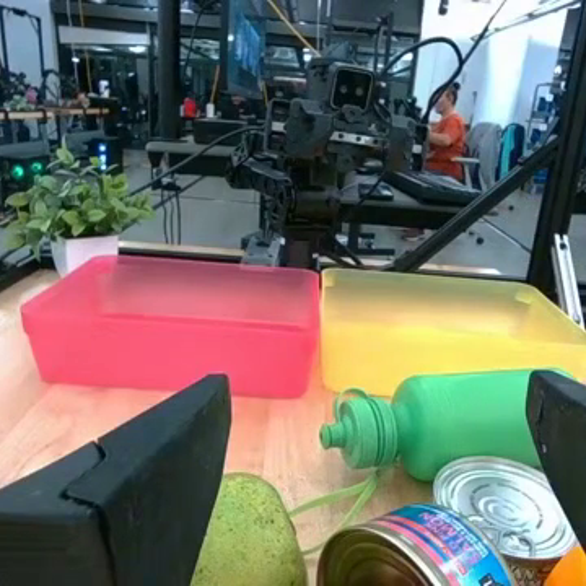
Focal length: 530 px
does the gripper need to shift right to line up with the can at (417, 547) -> Yep.
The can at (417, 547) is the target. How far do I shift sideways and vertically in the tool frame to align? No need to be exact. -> Right: 0.02 meters, then down: 0.11 meters.
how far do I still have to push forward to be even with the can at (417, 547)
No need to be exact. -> 0.07 meters.
